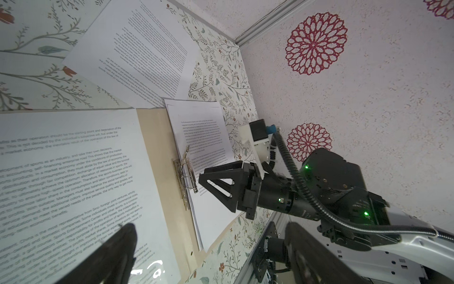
Q: Teleop check — nudging the hand 400 millimetres forward, would it still be short of the metal clip near <182, 171>?
A: no
Q: Please report the left/right offset of the metal clip near <182, 171> from the gripper. Roughly is fine. Reply in plain English.
A: Best guess: 63 millimetres to the left.
